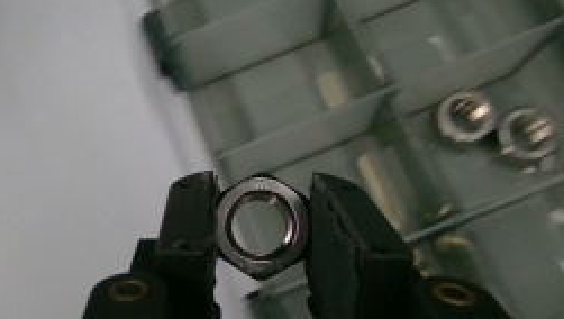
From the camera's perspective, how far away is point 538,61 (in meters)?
0.217

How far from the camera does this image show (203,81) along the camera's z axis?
0.214 metres

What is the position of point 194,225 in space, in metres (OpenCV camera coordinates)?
(-0.014, 0.011, 0.079)

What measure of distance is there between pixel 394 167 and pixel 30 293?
0.161 metres

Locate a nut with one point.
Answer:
[261, 223]

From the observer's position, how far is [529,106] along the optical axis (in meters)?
0.211

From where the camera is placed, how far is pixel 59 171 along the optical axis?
0.208 meters

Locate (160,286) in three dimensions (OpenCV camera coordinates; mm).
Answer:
(-17, 18, 67)

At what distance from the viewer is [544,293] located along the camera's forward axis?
0.194 metres

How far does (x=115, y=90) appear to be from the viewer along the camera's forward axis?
0.218 metres

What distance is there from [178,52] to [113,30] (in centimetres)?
6.7

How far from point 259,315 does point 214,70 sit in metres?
0.103

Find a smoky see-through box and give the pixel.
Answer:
[412,131]

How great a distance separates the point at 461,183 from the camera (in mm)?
205

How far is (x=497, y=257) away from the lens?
0.647 ft

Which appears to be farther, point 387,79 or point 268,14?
point 387,79

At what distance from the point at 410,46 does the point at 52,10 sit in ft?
0.557

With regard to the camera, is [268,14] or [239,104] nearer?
[268,14]

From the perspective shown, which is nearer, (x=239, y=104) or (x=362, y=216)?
(x=362, y=216)
